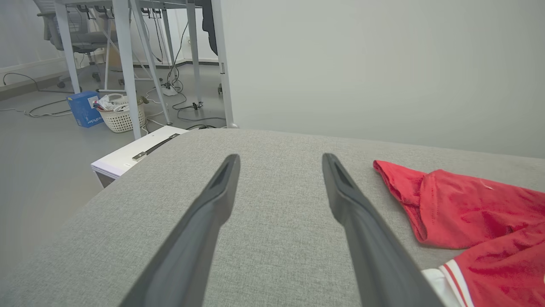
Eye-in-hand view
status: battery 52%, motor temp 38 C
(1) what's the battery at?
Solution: The battery is at 52%.
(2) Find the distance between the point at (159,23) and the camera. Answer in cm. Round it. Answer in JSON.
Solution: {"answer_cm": 229}
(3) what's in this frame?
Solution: A gripper's two dark fingers over a grey surface with red and white cloth on the right, and desks, cables, a basket and a blue box on the floor behind.
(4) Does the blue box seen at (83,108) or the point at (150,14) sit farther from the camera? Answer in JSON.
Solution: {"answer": "point at (150,14)"}
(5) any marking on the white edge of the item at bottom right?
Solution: Thin red stripes
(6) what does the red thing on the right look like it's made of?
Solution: It looks like soft fabric.
